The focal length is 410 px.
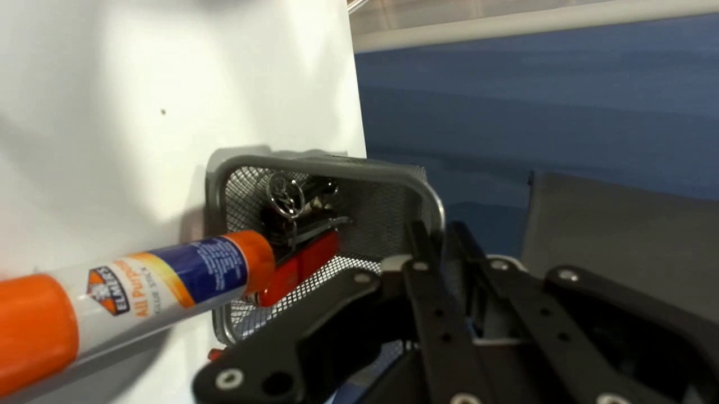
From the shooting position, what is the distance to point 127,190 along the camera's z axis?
0.142 metres

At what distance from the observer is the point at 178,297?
12.5 cm

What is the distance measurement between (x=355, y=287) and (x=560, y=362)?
5.5 centimetres

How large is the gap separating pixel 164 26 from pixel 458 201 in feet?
1.804

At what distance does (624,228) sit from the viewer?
0.341m

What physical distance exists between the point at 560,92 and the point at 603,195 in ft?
1.398

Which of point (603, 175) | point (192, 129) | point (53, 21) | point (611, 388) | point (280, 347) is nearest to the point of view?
point (611, 388)

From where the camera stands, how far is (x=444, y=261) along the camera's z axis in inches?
5.63

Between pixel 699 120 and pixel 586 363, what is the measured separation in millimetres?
741

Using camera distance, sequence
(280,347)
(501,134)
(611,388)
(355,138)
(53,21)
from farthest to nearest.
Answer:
(501,134)
(355,138)
(53,21)
(280,347)
(611,388)

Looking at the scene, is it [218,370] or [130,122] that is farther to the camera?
[130,122]

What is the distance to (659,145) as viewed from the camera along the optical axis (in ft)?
2.047

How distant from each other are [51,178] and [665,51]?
875 mm

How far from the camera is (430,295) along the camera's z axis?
0.346 ft

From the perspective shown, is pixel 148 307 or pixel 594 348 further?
pixel 148 307

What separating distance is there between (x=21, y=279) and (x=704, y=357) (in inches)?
6.13

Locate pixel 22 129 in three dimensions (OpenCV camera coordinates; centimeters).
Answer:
(-9.1, -2.0, 11.0)

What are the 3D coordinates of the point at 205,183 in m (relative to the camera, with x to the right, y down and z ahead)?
(-0.067, -0.009, 0.175)

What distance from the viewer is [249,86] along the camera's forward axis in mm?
190

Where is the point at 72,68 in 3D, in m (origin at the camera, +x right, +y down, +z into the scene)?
(-0.084, -0.039, 0.119)

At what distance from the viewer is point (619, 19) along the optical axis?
13.41 inches

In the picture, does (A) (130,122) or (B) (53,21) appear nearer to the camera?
(B) (53,21)

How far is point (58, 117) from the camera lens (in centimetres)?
11.8
